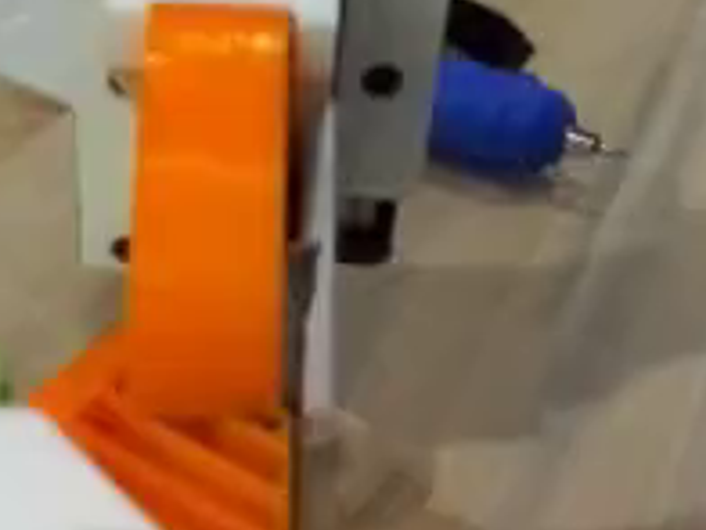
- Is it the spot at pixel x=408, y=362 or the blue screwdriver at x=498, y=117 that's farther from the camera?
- the blue screwdriver at x=498, y=117
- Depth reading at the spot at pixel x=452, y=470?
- 16.1 inches
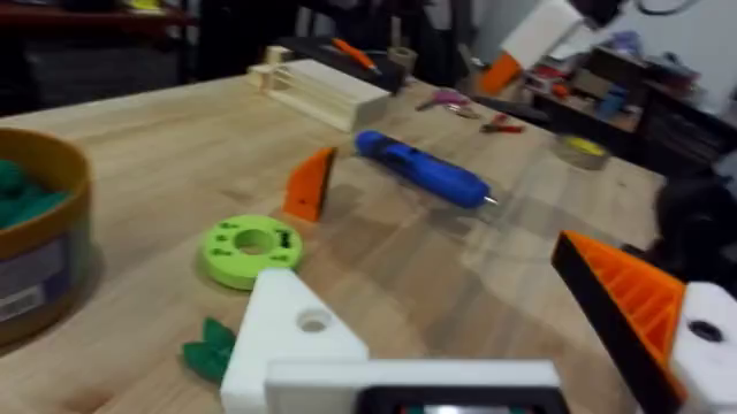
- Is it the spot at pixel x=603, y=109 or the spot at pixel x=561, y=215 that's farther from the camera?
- the spot at pixel x=603, y=109
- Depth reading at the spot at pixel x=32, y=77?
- 51.2 inches
